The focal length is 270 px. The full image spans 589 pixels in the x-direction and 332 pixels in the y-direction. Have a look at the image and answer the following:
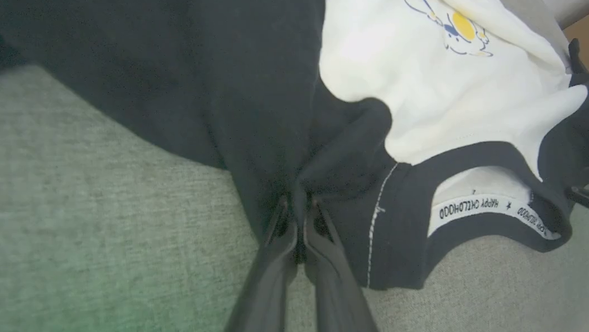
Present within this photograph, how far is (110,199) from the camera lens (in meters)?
0.085

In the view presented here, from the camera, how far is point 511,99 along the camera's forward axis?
19.2 centimetres

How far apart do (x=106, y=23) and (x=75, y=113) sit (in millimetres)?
30

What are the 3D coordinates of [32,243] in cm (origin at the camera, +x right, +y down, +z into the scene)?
(-7.0, 2.1, 7.5)

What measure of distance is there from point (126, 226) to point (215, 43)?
2.64 inches

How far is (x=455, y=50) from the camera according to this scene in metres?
0.172

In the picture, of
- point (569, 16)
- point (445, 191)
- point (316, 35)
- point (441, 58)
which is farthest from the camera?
point (569, 16)

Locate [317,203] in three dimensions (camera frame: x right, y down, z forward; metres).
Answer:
(0.009, 0.014, 0.104)

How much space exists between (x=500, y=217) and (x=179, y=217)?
169 millimetres

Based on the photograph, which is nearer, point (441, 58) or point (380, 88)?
point (380, 88)

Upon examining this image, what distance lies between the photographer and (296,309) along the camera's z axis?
0.098 metres

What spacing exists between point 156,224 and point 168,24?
0.068 meters

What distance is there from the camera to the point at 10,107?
8.1 cm

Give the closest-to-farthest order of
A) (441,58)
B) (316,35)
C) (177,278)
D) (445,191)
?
(177,278)
(316,35)
(445,191)
(441,58)

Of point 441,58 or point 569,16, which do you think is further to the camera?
point 569,16

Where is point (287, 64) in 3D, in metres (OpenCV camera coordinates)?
(-0.003, -0.040, 0.109)

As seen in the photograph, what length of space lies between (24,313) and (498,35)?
1.012 feet

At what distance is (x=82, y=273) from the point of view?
0.257 ft

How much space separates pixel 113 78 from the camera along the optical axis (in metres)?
0.088

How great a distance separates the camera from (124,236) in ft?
0.275

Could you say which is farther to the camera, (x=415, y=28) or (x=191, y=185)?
(x=415, y=28)

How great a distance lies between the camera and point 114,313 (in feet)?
0.259

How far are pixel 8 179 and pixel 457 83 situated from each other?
206 mm
